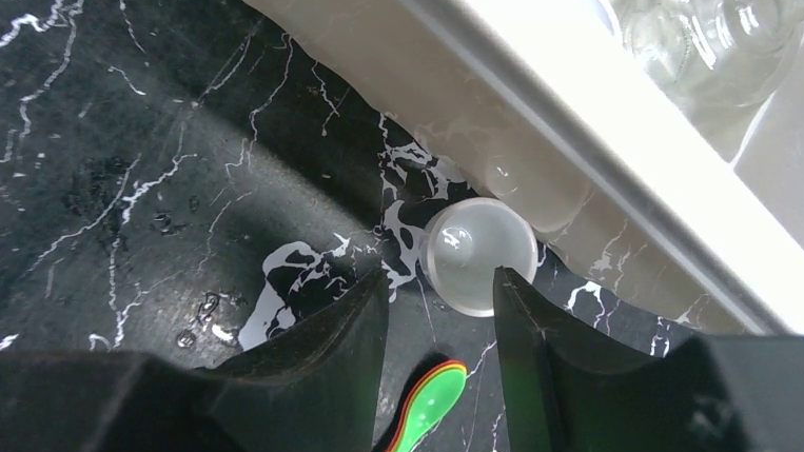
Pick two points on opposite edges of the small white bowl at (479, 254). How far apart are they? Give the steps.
Real span ≈ 4.4 cm
Edge pixels: (435, 289), (520, 217)
Span in the image = √((520 − 435)² + (289 − 217)²) = 111 px
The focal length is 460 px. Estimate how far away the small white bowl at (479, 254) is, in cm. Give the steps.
Distance from the camera = focal length × real span / span in the image = 460 × 4.4 / 111 = 18.2 cm
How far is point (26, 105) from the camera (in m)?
0.15
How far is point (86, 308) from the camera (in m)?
0.16
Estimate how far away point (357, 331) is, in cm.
9.4
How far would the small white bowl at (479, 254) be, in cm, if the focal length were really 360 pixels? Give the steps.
Distance from the camera = focal length × real span / span in the image = 360 × 4.4 / 111 = 14.3 cm
